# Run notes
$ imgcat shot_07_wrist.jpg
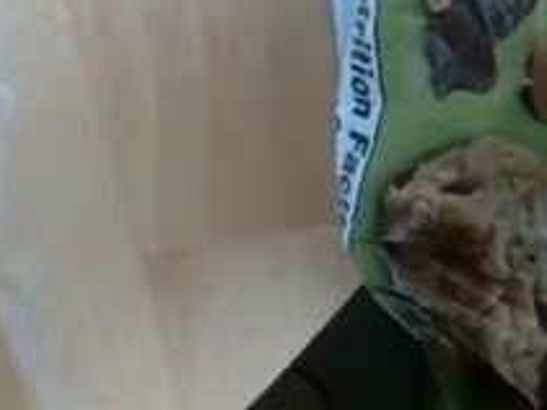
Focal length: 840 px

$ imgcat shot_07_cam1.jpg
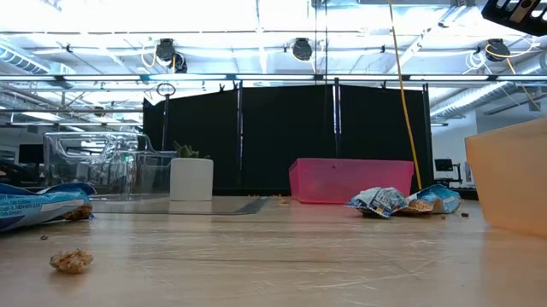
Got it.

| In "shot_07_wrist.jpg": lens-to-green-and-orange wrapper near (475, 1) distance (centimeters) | 6.8 |
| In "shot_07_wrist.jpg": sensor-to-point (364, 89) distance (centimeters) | 7.2 |
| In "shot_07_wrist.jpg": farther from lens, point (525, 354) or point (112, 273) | point (112, 273) |
